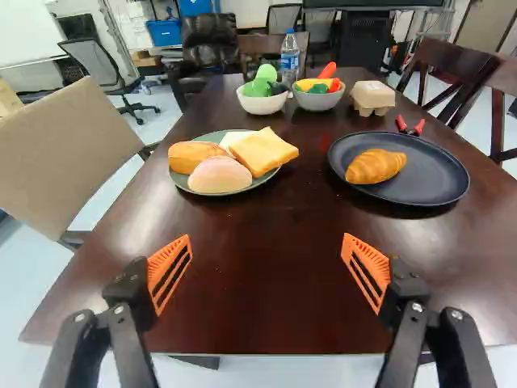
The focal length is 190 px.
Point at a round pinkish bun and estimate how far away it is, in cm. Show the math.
Position in the image: (220, 175)
Opposite edges: (190, 175), (250, 175)
Size in the image = 250 - 190 = 60 px
Actual size ≈ 10.5 cm
Distance from the camera = focal length · actual size / size in the image = 190 · 10.5 / 60 = 33.2 cm
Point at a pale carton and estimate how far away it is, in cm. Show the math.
Position in the image: (373, 95)
Opposite edges: (352, 99), (394, 97)
Size in the image = √((394 - 352)² + (99 - 97)²) = 42 px
Actual size ≈ 11.7 cm
Distance from the camera = focal length · actual size / size in the image = 190 · 11.7 / 42 = 52.9 cm
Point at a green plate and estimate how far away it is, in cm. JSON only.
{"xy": [249, 183], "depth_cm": 35.7}
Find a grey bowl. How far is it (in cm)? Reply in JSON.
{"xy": [318, 102], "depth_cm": 57.9}
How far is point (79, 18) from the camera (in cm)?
288.4
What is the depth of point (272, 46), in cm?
90.1
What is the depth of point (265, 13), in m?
2.894
